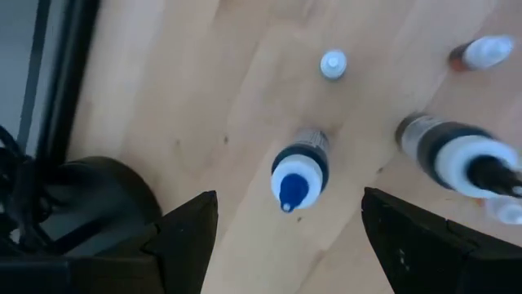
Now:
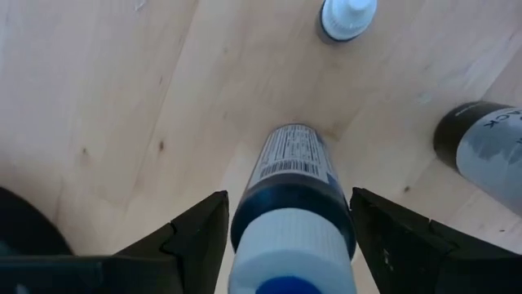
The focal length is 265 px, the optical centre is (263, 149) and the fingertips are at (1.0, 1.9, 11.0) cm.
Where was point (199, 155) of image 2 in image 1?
[249, 146]
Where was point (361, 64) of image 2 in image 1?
[347, 91]
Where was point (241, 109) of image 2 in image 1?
[276, 117]
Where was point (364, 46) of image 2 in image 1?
[348, 81]
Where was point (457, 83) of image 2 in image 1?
[409, 101]
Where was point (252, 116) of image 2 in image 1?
[283, 121]
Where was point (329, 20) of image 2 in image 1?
[323, 70]
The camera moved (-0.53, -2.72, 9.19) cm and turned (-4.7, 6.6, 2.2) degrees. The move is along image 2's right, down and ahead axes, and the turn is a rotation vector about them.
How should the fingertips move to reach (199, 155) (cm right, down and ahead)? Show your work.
In image 1: (249, 146)
Lens distortion: small
Corrected for the turn = (249, 146) rotated by (4.7, -6.6, -2.2) degrees = (217, 125)
Parallax in y = 125 - 155 = -30 px
Pixels from centre = 125 - 149 = -24 px
Depth = (focal length * move down - pixels from centre * move ahead) / parallax = (265 * (-2.72) - (-24) * 9.19) / (-30) = (-720.8 - (-220.56)) / (-30) = -500.24 / (-30) = 16.7 cm
Right of the camera = (x - centre x) * depth / focal length = (199 - 263) * 16.7 / 265 = -4.0 cm
Down from the camera = (y - centre y) * depth / focal length = (155 - 149) * 16.7 / 265 = 0.4 cm
From the fingertips = (right, down, depth) - fingertips = (-4.0, 0.4, 16.7) - (1.0, 1.9, 11.0) = (-5.0, -1.5, 5.7) cm
If I closed now, would that point be between the fingertips? no
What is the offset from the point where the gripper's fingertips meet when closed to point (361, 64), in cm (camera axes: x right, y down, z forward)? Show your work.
In image 1: (347, 91)
Lens distortion: small
Corrected for the turn = (347, 91) rotated by (4.7, -6.6, -2.2) degrees = (313, 67)
Parallax in x = 313 - 361 = -48 px
Pixels from centre = 313 - 263 = 50 px
Depth = (focal length * move right - pixels from centre * move ahead) / parallax = (265 * (-0.53) - 50 * 9.19) / (-48) = (-140.45 - 459.5) / (-48) = -599.95 / (-48) = 12.5 cm
Right of the camera = (x - centre x) * depth / focal length = (361 - 263) * 12.5 / 265 = 4.6 cm
Down from the camera = (y - centre y) * depth / focal length = (64 - 149) * 12.5 / 265 = -4.0 cm
From the fingertips = (right, down, depth) - fingertips = (4.6, -4.0, 12.5) - (1.0, 1.9, 11.0) = (3.6, -5.9, 1.5) cm
If I closed now, would that point be between the fingertips? no
